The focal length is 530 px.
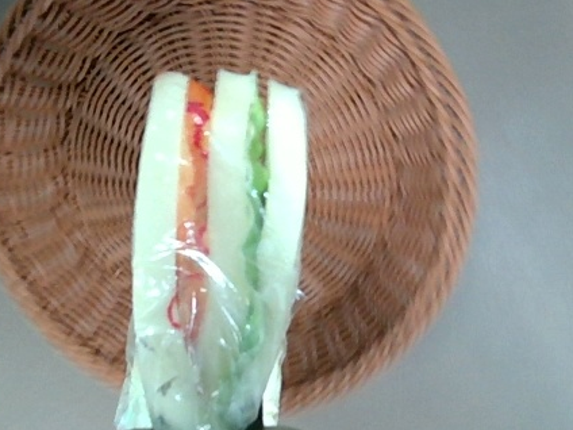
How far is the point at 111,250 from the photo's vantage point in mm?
360

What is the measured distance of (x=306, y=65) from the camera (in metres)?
0.31

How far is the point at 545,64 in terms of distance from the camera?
0.32 m

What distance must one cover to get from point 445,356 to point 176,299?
11.81 inches

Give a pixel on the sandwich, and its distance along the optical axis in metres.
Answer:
(218, 244), 0.132 metres

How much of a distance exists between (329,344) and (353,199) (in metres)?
0.10

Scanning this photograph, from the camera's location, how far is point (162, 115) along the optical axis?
14.4 cm

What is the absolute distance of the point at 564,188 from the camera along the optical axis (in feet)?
1.11

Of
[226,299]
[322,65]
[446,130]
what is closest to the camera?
[226,299]

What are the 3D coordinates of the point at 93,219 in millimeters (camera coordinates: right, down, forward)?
(-130, 3, 353)

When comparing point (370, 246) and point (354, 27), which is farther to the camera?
point (370, 246)

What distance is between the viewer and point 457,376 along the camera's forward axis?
38.3 cm

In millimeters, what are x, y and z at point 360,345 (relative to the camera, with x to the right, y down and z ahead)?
(46, 81, 325)

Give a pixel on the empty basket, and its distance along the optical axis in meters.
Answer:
[395,122], 0.315 meters

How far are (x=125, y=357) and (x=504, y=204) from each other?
268 mm

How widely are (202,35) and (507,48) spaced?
0.18 meters

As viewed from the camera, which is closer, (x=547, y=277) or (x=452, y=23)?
(x=452, y=23)

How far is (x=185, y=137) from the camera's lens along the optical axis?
0.461 feet

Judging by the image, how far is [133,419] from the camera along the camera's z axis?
0.420ft
